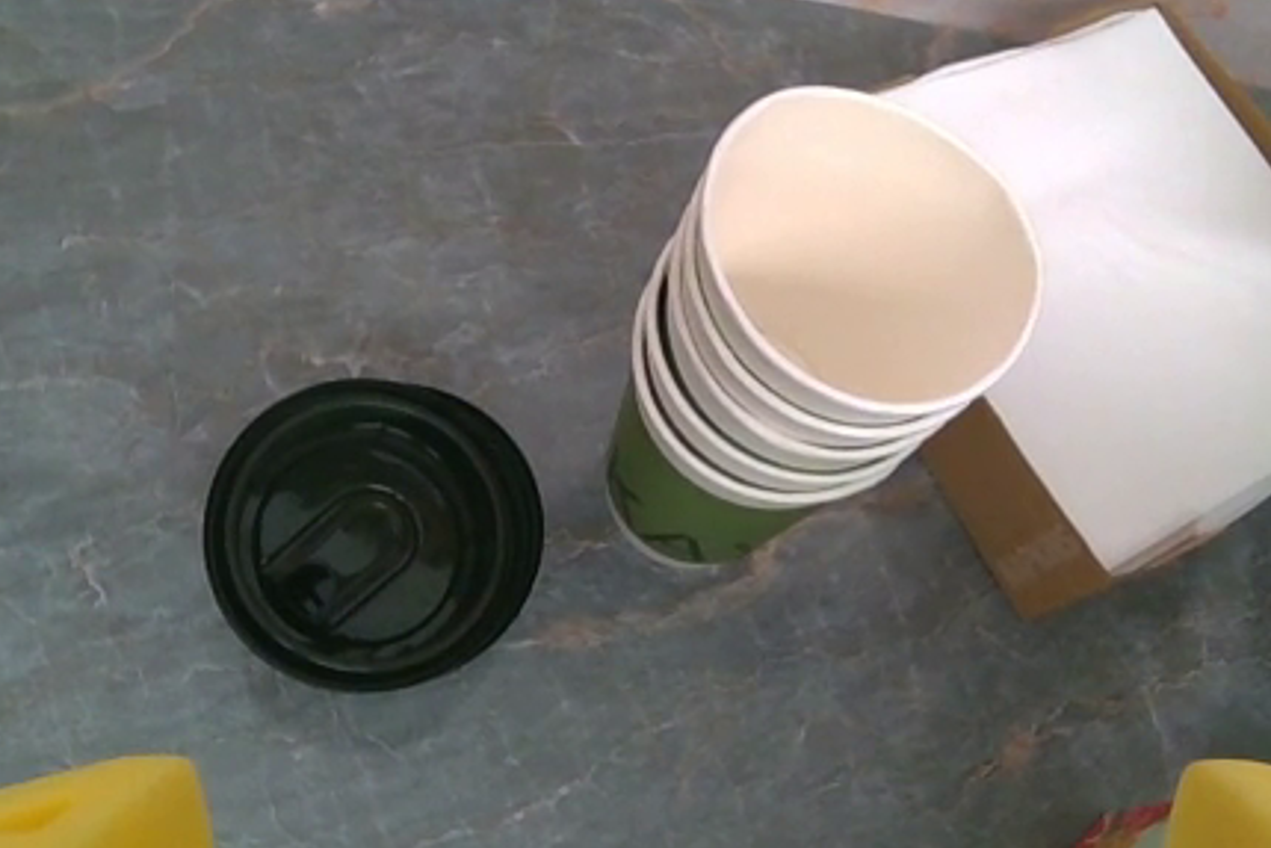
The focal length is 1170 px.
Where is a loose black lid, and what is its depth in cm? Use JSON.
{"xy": [370, 533], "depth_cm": 34.3}
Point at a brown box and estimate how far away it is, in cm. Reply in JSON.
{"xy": [1041, 545], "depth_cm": 41.1}
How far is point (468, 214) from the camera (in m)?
0.456
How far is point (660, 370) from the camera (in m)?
0.303
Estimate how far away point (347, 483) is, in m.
0.343
